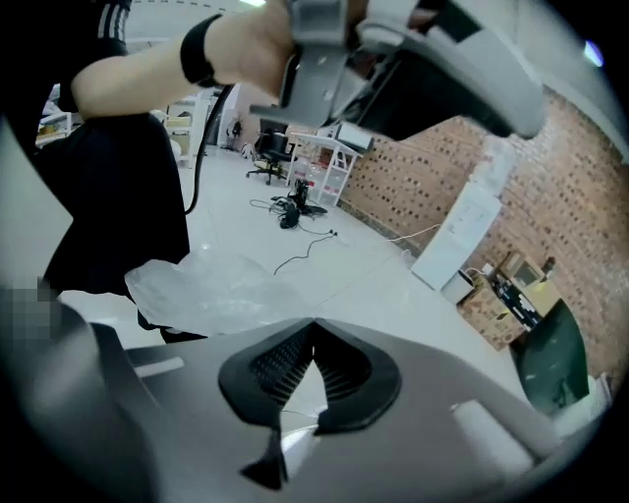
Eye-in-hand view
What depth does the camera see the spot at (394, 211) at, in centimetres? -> Approx. 151.3 cm.
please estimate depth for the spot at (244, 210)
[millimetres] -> Approx. 1092 mm.
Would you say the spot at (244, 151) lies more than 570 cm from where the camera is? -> No.
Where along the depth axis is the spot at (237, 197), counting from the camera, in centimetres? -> Approx. 125.4 cm.
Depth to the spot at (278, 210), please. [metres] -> Approx. 1.248 m.
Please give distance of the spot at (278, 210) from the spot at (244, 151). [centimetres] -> Approx. 382.2 cm.
